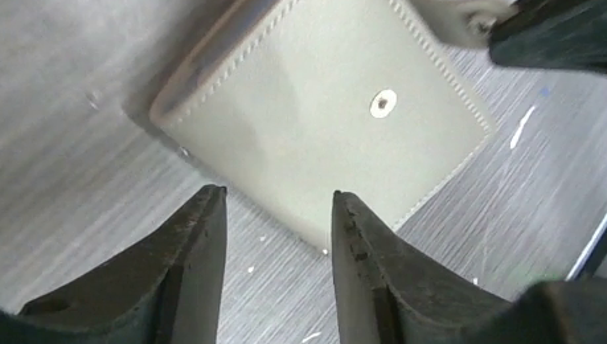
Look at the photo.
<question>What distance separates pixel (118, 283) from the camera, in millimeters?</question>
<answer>~83mm</answer>
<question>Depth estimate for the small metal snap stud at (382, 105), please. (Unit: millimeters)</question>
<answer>~187mm</answer>
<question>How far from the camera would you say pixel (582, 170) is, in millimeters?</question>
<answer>~389mm</answer>
